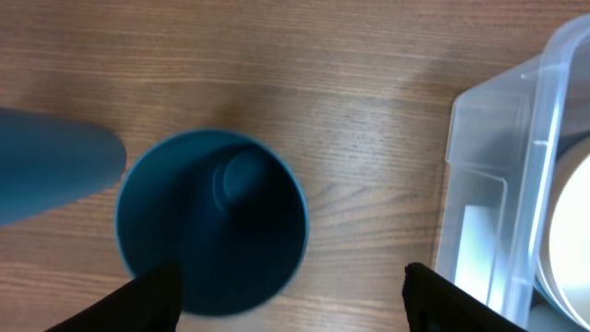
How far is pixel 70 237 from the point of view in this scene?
1.017ft

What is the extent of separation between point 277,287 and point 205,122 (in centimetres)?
20.6

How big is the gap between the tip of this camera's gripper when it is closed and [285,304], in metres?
0.248

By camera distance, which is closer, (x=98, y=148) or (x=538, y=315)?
(x=98, y=148)

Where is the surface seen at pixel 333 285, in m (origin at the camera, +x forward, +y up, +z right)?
(0.315, -0.125, 0.039)

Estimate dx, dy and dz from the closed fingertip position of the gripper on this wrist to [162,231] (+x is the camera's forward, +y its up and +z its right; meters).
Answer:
(0.082, -0.005, -0.079)

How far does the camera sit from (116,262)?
0.312 metres

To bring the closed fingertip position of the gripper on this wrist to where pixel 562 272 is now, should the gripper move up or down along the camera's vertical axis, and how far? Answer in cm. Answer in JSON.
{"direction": "down", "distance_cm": 4.3}

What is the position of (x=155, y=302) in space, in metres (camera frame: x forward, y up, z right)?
(0.076, -0.035, -0.036)

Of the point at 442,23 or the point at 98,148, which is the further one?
the point at 442,23

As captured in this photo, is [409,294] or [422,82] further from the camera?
[422,82]

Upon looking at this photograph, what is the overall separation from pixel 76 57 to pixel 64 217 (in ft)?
0.537

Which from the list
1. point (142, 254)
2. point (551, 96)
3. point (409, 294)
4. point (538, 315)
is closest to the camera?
point (409, 294)

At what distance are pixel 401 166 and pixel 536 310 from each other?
19.3cm

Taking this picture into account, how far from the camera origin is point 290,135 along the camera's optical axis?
0.997ft

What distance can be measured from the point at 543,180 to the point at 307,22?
236 millimetres

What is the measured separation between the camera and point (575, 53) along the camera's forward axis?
0.572ft

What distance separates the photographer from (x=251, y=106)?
0.302 meters

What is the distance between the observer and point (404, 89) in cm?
30.1

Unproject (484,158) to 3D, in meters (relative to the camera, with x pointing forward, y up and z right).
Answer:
(0.295, 0.009, 0.186)

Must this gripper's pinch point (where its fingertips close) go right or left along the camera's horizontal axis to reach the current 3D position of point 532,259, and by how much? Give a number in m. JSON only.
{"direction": "right", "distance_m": 0.139}

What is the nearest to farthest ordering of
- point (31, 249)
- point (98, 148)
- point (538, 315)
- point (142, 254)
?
point (142, 254), point (98, 148), point (538, 315), point (31, 249)

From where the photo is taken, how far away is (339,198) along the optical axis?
1.012 ft

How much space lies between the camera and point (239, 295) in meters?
0.157

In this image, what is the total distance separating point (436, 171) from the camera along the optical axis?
307 millimetres

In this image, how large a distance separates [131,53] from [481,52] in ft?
1.154

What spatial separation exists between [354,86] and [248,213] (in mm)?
167
